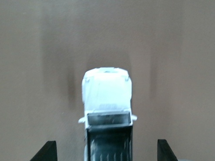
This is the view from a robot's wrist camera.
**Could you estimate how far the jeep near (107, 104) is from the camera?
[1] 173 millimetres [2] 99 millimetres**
[1]

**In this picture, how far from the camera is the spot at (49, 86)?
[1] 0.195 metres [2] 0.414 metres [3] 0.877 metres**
[1]

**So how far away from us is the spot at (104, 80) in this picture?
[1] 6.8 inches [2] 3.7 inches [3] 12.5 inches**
[1]

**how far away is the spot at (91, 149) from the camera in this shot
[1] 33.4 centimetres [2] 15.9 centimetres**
[2]

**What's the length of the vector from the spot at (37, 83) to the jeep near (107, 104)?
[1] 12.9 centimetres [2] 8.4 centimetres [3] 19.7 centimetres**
[2]

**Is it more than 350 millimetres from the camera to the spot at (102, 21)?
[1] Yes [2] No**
[2]

